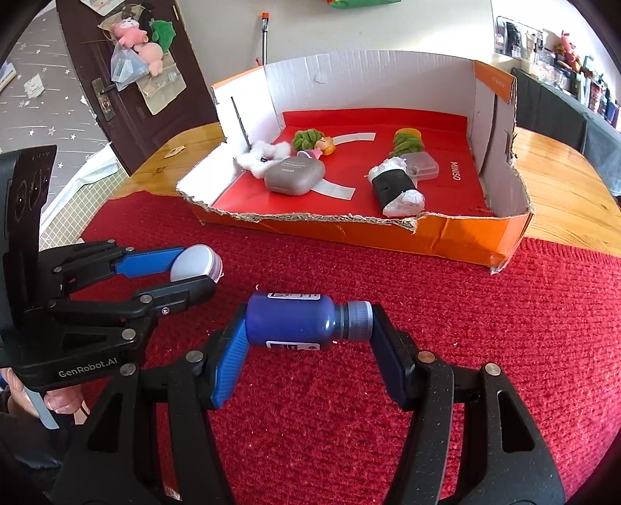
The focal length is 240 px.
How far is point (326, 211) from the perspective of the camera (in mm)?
193

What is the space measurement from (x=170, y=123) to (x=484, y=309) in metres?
1.59

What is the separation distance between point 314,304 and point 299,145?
0.695ft

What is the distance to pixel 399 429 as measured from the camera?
0.297ft

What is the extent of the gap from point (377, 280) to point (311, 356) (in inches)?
2.49

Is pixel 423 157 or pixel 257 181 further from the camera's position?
pixel 257 181

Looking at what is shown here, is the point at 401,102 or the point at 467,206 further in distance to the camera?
the point at 401,102

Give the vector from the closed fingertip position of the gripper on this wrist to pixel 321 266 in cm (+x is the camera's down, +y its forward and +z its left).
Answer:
(-2.5, 3.6, -0.8)

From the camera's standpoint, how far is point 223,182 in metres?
0.25

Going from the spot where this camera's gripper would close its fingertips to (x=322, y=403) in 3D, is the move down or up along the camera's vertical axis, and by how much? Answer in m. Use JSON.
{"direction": "down", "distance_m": 0.046}

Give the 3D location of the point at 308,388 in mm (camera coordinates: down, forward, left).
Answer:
(77, 116, 1)

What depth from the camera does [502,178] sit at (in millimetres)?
135

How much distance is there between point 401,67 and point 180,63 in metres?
1.52

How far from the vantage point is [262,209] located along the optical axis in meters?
0.21

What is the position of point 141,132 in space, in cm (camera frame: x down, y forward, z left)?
(-63.8, 96.1, 91.9)

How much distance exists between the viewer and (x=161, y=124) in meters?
1.06

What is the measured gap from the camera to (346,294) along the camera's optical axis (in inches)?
5.82

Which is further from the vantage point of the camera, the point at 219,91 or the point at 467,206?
the point at 219,91

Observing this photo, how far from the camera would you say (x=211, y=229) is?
0.22 m

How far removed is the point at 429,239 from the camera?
0.12 m

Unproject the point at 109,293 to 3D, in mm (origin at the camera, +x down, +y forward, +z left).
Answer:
(51, 198, 227)

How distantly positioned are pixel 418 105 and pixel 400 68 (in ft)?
0.17

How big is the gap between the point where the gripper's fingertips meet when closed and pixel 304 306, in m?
0.03

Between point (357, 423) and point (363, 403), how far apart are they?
0.039 ft

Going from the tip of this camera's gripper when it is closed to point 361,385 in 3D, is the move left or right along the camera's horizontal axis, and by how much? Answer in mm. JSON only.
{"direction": "right", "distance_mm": 27}

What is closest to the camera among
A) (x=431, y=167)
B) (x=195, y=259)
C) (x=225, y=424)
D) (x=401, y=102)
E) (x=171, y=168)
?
(x=225, y=424)

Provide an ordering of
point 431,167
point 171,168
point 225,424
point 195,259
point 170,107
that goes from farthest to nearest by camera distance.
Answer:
point 170,107
point 171,168
point 431,167
point 195,259
point 225,424
